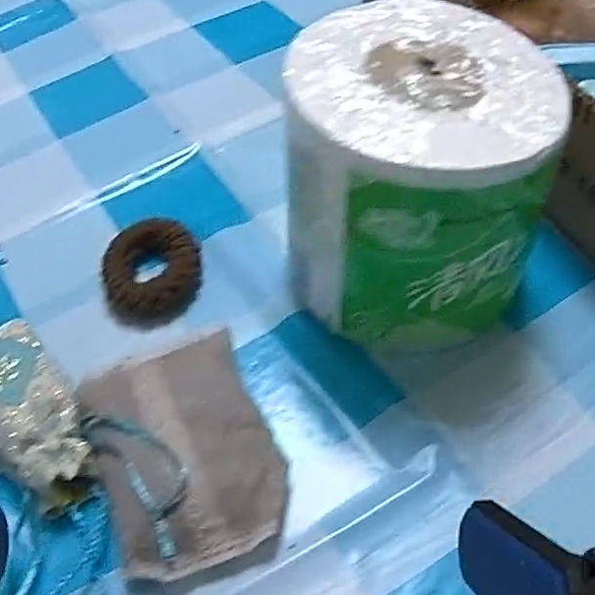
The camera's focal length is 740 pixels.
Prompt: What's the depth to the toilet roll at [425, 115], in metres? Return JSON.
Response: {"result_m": 0.216}

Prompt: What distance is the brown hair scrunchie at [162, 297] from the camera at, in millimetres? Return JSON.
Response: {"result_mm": 298}

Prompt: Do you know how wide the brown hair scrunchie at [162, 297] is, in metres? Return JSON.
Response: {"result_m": 0.042}

